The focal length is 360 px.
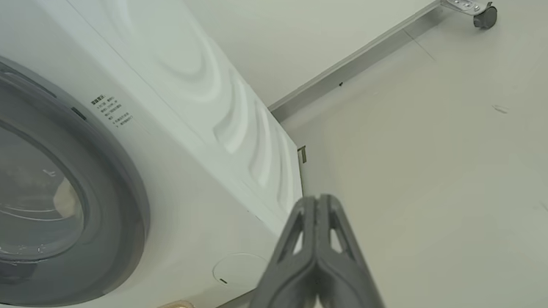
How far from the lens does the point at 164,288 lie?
73.3 centimetres

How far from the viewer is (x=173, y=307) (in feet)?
2.214

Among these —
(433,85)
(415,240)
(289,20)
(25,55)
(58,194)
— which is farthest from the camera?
(289,20)

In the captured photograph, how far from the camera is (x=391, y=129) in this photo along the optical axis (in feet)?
3.035

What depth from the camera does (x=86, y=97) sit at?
0.513 metres

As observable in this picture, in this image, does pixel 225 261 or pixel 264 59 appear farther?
pixel 264 59

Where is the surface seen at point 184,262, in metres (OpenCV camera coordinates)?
(-0.168, 0.206, 0.692)

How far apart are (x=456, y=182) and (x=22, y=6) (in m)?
0.708

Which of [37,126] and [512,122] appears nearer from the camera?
[37,126]

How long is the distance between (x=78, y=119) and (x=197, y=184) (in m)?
0.183

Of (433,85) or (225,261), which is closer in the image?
(225,261)

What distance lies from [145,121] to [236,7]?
2.275ft

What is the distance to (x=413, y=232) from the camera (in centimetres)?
64.2

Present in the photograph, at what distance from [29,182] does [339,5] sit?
3.005 feet

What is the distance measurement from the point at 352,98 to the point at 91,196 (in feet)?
2.724

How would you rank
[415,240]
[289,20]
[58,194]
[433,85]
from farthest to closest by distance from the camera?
[289,20], [433,85], [58,194], [415,240]

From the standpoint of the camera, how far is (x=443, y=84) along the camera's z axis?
92.6cm

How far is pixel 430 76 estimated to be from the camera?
3.257 feet

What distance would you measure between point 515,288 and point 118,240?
2.006ft

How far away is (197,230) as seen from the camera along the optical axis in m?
0.647

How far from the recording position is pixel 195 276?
0.718m

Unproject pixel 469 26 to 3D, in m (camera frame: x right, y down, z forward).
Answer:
(0.591, -0.391, 1.057)

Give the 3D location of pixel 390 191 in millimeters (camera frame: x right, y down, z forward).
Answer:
(253, 81, 758)
